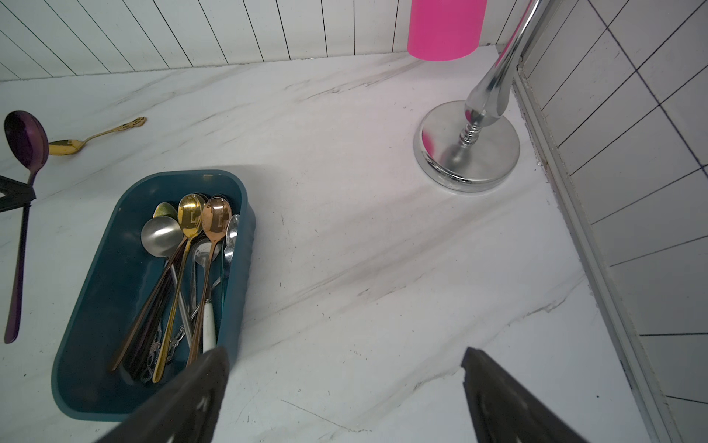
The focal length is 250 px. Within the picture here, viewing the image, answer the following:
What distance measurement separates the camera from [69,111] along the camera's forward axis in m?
0.475

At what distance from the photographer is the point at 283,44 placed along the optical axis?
490 mm

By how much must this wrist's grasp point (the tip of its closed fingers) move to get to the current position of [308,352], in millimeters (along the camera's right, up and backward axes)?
(-42, -91, -192)

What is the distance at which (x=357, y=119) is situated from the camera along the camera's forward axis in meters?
0.424

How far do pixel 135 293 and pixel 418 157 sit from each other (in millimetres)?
427

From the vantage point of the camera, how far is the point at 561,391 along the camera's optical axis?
0.257 m

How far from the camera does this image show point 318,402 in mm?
267

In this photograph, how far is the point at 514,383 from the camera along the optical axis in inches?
2.99

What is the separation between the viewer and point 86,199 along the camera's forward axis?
39.1cm

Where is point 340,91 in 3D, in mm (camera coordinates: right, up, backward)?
(-6, 221, -452)

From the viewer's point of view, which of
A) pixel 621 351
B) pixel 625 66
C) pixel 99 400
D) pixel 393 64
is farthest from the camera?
pixel 393 64

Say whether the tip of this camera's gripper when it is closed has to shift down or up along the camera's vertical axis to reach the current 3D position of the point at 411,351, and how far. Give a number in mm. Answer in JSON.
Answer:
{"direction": "down", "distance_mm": 87}

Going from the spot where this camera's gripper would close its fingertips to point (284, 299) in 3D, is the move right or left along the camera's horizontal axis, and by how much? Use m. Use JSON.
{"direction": "left", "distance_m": 0.075}

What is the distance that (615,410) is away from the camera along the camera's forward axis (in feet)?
0.815

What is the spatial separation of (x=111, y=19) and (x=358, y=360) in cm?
68.2

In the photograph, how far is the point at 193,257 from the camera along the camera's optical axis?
1.091 feet

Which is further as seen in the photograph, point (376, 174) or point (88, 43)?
point (88, 43)

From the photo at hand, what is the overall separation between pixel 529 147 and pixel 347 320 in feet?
1.193

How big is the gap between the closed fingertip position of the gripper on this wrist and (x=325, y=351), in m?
0.212

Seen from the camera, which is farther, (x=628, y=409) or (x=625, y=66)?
(x=625, y=66)

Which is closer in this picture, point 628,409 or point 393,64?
point 628,409

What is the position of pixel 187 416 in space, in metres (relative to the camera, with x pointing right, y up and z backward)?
(-0.044, -0.052, -0.070)

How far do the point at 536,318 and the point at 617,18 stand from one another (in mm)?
381

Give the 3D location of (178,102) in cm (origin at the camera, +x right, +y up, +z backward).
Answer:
(-31.1, 20.8, -46.6)

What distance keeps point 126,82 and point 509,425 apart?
720mm

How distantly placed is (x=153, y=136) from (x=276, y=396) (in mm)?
444

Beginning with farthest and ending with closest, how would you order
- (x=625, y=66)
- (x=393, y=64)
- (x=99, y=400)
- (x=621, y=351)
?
(x=393, y=64), (x=625, y=66), (x=621, y=351), (x=99, y=400)
